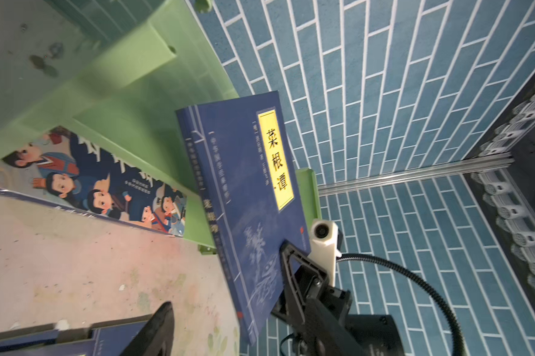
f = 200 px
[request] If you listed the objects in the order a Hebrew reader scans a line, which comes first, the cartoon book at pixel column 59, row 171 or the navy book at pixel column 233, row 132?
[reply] the navy book
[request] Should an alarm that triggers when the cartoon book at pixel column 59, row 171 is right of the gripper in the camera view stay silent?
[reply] yes
